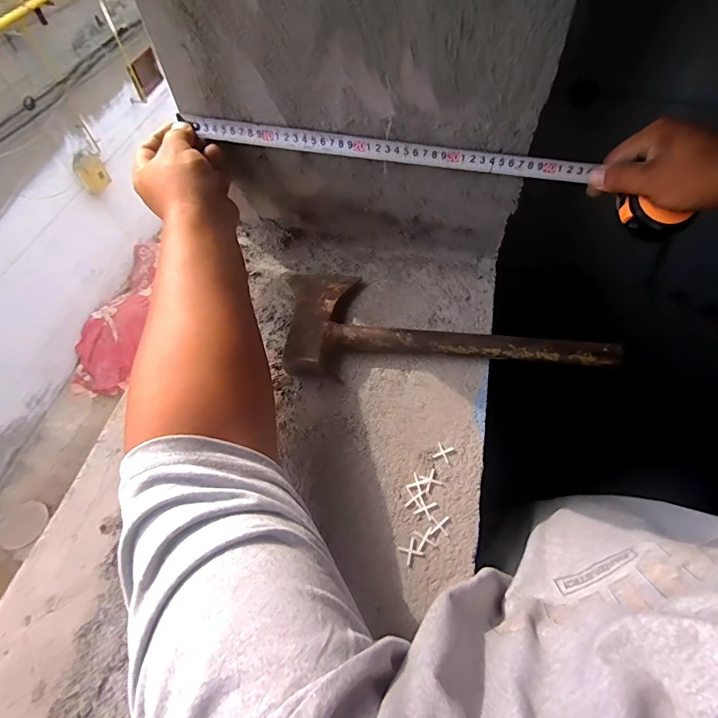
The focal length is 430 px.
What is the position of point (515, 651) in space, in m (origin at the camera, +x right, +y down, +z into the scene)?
(0.092, 0.171, 0.253)

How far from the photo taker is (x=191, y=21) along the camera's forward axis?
1.293 ft

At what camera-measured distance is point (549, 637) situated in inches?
10.75

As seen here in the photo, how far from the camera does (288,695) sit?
0.620ft

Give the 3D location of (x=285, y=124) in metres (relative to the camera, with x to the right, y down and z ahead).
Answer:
(-0.077, -0.249, 0.456)

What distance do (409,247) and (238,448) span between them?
0.352 metres

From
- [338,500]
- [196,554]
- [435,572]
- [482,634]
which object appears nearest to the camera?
[196,554]

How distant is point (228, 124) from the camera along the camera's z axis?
0.472m

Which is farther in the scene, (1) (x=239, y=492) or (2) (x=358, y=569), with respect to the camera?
(2) (x=358, y=569)

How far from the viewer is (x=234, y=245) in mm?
433

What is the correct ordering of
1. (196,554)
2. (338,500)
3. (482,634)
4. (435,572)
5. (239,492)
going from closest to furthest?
(196,554) < (239,492) < (482,634) < (435,572) < (338,500)

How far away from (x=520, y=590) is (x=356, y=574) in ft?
0.451

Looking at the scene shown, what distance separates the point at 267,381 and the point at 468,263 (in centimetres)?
30.1

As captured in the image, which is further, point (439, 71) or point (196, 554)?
point (439, 71)

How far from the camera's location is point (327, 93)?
16.44 inches

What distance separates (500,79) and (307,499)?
1.369ft

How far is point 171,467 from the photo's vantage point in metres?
0.285

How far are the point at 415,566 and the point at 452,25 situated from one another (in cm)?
45.2

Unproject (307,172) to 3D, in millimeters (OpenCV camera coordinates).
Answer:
(-58, -218, 503)

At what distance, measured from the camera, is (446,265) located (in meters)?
0.540

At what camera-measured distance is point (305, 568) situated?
244mm

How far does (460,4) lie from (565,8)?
82 mm

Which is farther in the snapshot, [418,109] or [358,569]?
[418,109]
